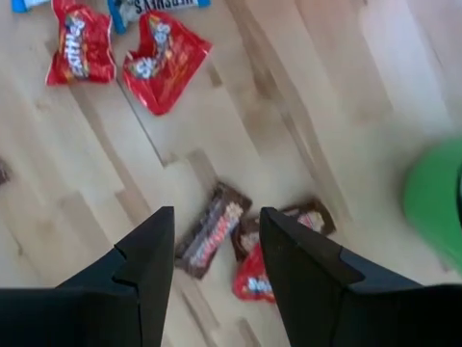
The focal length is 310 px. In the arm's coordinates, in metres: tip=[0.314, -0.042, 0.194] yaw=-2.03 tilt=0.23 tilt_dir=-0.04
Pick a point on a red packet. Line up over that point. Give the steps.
Red packet: at (253, 282)
Spot straight below the gripper: (226, 160)
Offset right in the picture ≈ 0.029 m
Offset up in the picture ≈ -0.123 m
Picture right, in the arm's axes = (cos(yaw), sin(yaw)) = (cos(-2.03), sin(-2.03)) = (-0.443, -0.896)
Picture up, in the arm's axes = (-sin(yaw), cos(yaw)) = (0.896, -0.443)
Move = offset right × picture right + offset up × picture up = 0.029 × (-0.443, -0.896) + (-0.123) × (0.896, -0.443) = (-0.123, 0.029) m
Goal = tip + move = (0.314, -0.042) + (-0.123, 0.029) = (0.191, -0.013) m
Length of the move = √((-0.123)² + 0.029²) = 0.126 m
Lined up already (within 0.02 m)? 0.126 ≥ 0.02, so no
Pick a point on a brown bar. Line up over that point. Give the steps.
Brown bar: at (213, 228)
Spot straight below the gripper: (226, 160)
Offset right in the picture ≈ -0.011 m
Offset up in the picture ≈ -0.063 m
Picture right, in the arm's axes = (cos(yaw), sin(yaw)) = (cos(-2.03), sin(-2.03)) = (-0.443, -0.896)
Picture up, in the arm's axes = (-sin(yaw), cos(yaw)) = (0.896, -0.443)
Move = offset right × picture right + offset up × picture up = -0.011 × (-0.443, -0.896) + (-0.063) × (0.896, -0.443) = (-0.052, 0.038) m
Goal = tip + move = (0.314, -0.042) + (-0.052, 0.038) = (0.262, -0.004) m
Length of the move = √((-0.052)² + 0.038²) = 0.064 m
Lined up already (within 0.02 m)? 0.064 ≥ 0.02, so no
